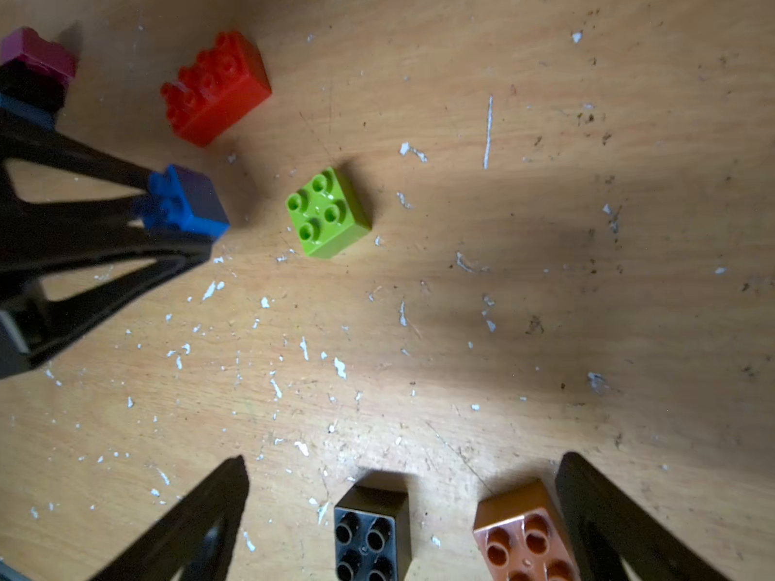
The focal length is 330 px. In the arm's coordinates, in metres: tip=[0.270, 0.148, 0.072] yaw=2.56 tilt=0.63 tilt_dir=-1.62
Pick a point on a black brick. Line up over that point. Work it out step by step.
Black brick: at (371, 533)
Where the gripper would land: (441, 410)
Error right in the image ≈ -0.027 m
Error up in the image ≈ -0.048 m
Image right, in the arm's axes = (cos(yaw), sin(yaw)) = (cos(2.56), sin(2.56)) = (-0.836, 0.549)
Image up, in the arm's axes = (-sin(yaw), cos(yaw)) = (-0.549, -0.836)
Move = error right × image right + error up × image up = -0.027 × (-0.836, 0.549) + (-0.048) × (-0.549, -0.836) = (0.049, 0.025) m
New position = tip + move = (0.270, 0.148) + (0.049, 0.025) = (0.319, 0.173) m
Distance to move = √(0.049² + 0.025²) = 0.055 m
Lined up already (within 0.02 m)? 0.055 ≥ 0.02, so no
